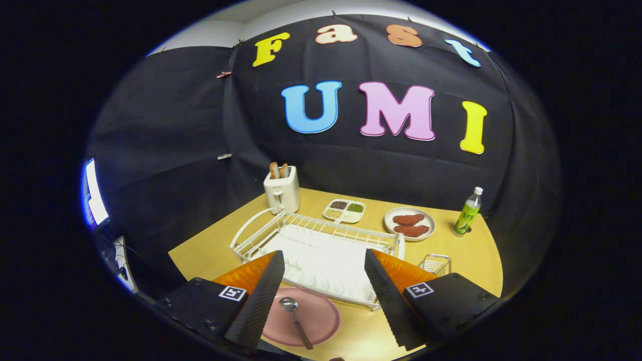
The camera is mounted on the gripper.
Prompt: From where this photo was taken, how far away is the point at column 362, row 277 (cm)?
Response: 35.4

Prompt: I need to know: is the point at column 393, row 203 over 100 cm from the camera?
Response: No

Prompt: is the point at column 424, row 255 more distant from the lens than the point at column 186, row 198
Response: No

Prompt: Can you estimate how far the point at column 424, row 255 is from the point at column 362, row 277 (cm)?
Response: 21.7

